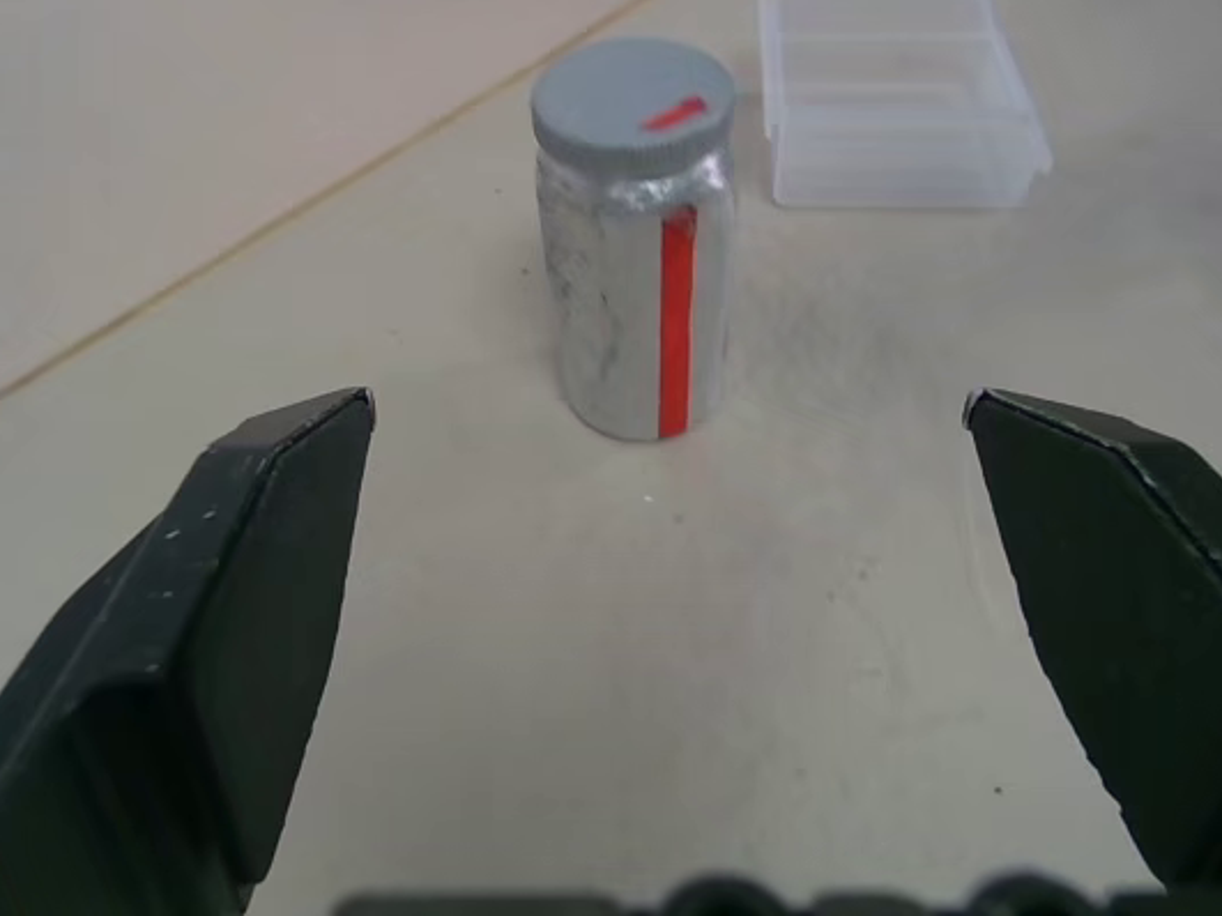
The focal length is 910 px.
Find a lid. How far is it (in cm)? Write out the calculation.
Location: (624, 104)
Opposite edges: (532, 108), (732, 108)
Apparent size = 732 - 532 = 200 px
Real size ≈ 4.9 cm
Depth = focal length * real size / apparent size = 910 * 4.9 / 200 = 22.3 cm
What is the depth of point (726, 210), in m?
0.233
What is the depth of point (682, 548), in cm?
25.6
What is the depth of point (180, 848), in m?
0.064
